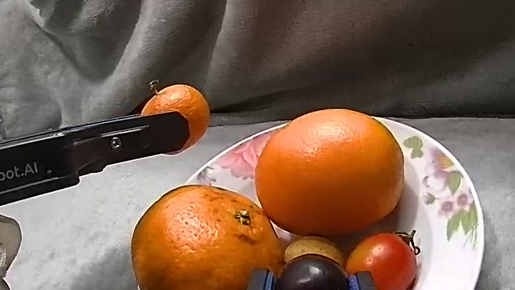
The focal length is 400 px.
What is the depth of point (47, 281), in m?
0.261
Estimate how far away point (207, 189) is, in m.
0.186
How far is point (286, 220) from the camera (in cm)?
19.3
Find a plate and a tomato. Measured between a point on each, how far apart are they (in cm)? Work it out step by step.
Plate: pixel (440, 209), depth ~ 18.8 cm
Tomato: pixel (387, 256), depth ~ 16.8 cm
Offset in the image plane ~ 3.6 cm
Depth offset = 18.8 - 16.8 = 2.0 cm
Total distance = sqrt(offset in the image plane**2 + depth offset**2) = sqrt(3.6**2 + 2.0**2) = 4.1 cm
